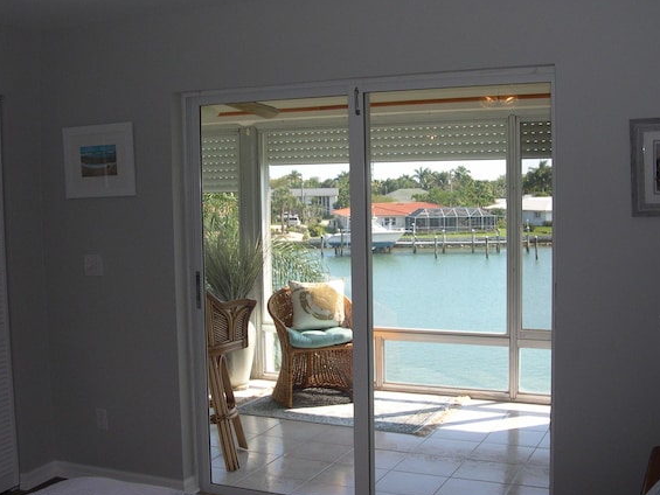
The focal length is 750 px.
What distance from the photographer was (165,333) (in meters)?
3.88

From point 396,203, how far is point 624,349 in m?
1.16

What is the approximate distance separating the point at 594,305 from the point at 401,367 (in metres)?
0.93

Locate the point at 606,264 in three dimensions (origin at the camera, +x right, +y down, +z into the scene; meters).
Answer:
(1.14, 0.07, 3.08)

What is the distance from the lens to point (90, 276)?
4062 mm

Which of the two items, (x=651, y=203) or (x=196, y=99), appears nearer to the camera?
(x=651, y=203)

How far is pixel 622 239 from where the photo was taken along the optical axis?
306cm

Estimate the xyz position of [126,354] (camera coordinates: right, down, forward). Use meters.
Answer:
(-1.08, 0.57, 4.01)

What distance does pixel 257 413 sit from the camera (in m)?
3.78

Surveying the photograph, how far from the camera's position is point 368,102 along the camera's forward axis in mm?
3470

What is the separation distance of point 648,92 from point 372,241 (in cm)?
134

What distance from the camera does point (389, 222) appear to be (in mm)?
3489

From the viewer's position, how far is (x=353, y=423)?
360cm

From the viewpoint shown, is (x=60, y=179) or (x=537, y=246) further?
(x=60, y=179)

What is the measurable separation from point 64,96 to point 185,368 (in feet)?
5.24

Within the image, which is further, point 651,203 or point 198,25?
point 198,25

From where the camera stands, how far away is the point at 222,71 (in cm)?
365

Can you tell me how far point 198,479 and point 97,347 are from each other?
2.92ft

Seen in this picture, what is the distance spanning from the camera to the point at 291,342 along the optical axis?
12.1 ft

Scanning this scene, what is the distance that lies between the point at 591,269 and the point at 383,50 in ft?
4.27

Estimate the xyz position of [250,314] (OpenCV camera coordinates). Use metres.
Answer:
(-0.40, 0.34, 3.79)
